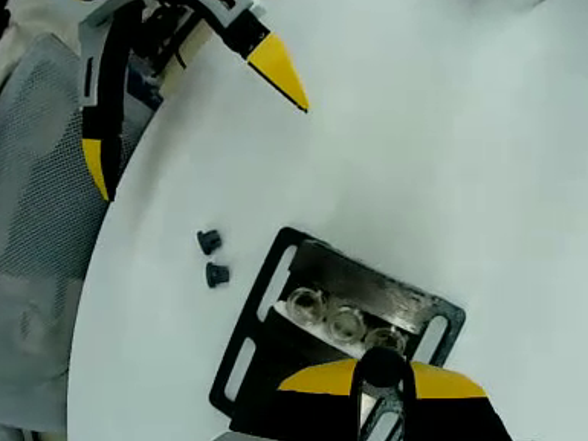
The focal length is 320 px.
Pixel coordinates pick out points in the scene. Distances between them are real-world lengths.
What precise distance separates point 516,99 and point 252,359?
0.277 m

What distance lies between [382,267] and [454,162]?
0.292 feet

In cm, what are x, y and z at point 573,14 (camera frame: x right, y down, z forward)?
(26.7, -21.6, 18.5)

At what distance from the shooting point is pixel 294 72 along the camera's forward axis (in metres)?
0.164

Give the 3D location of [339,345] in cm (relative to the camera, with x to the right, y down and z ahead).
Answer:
(2.1, 6.4, 15.7)

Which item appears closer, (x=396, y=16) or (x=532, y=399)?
(x=532, y=399)

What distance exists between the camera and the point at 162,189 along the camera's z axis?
26.8 cm

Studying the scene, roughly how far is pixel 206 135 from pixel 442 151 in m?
0.190

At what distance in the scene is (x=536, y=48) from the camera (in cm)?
19.4

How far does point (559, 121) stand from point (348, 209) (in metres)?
0.183

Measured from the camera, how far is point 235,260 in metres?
0.235

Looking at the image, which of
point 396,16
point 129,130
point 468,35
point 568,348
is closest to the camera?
point 568,348

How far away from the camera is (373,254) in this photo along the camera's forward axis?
20.7 cm

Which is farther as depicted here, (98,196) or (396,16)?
(98,196)

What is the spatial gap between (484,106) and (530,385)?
0.212m

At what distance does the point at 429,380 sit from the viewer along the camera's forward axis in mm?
84

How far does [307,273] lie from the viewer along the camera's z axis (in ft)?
0.567

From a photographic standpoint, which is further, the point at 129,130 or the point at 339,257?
the point at 129,130

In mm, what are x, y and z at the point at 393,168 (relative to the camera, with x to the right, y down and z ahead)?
(68, -36, 213)

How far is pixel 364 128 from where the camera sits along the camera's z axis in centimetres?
22.5

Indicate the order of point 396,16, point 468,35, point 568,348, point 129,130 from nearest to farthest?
point 568,348
point 468,35
point 396,16
point 129,130

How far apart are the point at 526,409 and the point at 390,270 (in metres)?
0.146

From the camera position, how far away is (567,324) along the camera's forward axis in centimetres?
15.6
